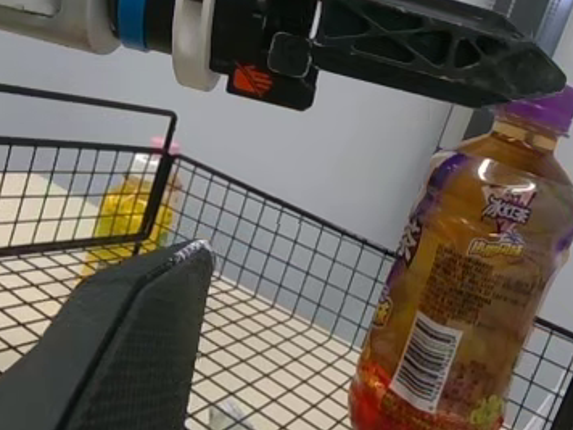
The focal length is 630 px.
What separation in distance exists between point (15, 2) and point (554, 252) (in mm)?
188

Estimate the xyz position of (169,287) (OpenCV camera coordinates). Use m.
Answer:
(-0.015, 0.009, 0.084)

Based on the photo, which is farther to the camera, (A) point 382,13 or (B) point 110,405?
(A) point 382,13

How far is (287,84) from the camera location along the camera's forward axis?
0.683 feet

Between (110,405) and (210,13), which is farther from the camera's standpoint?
(210,13)

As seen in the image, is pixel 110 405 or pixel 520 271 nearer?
pixel 110 405

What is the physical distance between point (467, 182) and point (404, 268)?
0.038 metres

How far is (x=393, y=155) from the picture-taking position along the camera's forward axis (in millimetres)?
733

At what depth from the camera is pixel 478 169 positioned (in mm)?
196

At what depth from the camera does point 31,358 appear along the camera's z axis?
0.069 metres

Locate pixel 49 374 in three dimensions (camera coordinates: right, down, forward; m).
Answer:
(-0.023, 0.016, 0.066)

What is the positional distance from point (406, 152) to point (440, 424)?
54.3cm

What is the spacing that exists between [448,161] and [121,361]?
0.155 m

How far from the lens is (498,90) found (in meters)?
0.189

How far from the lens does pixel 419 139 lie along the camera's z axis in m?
0.720

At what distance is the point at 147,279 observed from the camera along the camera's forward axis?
8.1cm

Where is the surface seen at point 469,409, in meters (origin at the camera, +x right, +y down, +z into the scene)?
(0.062, 0.067, 0.210)

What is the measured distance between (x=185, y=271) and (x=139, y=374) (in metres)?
0.020

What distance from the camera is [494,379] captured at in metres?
0.209

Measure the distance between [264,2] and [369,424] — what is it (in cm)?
14.8

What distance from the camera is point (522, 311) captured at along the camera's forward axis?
20.1 cm
